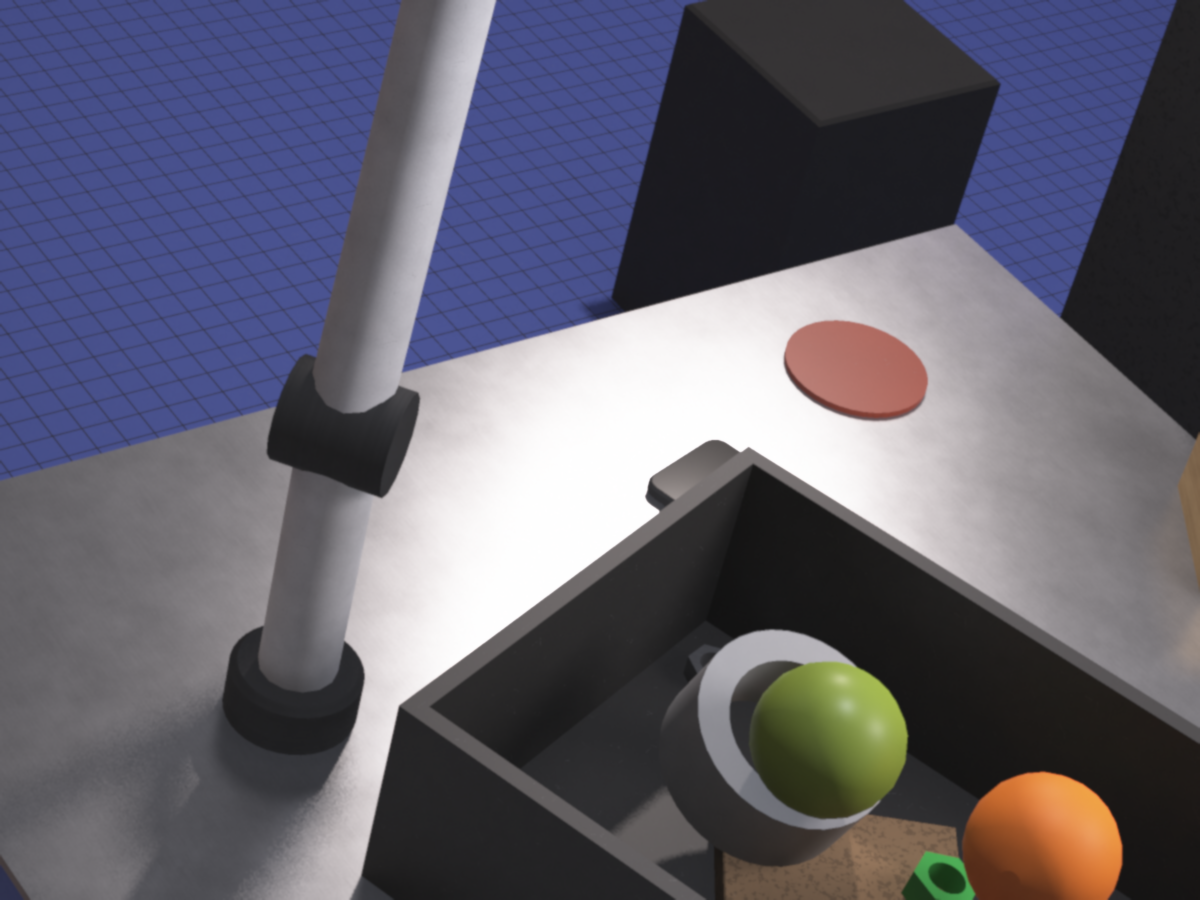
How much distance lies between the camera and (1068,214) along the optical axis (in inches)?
144.86

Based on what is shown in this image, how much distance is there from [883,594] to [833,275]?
0.428m

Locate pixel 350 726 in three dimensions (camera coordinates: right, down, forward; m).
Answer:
(-0.130, 0.144, 1.627)

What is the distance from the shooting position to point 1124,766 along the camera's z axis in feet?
5.313

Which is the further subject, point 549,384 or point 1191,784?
point 549,384

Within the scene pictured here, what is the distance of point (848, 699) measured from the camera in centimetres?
150.3

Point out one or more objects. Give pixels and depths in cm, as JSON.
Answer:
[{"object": "coaster", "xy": [855, 369], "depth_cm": 196.9}]

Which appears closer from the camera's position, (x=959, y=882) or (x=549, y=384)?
(x=959, y=882)

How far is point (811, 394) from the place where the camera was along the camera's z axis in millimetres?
1943

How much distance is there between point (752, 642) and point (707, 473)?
275mm

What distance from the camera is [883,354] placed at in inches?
78.27

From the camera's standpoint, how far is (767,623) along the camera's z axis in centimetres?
173.1

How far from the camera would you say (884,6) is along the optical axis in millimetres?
3202

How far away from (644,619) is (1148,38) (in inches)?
100.11

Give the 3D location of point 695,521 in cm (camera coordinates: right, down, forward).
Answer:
(5.1, 3.8, 166.0)

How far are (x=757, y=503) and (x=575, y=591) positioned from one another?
0.160 meters

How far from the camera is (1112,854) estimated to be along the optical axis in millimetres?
1490

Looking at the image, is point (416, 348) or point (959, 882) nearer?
point (959, 882)
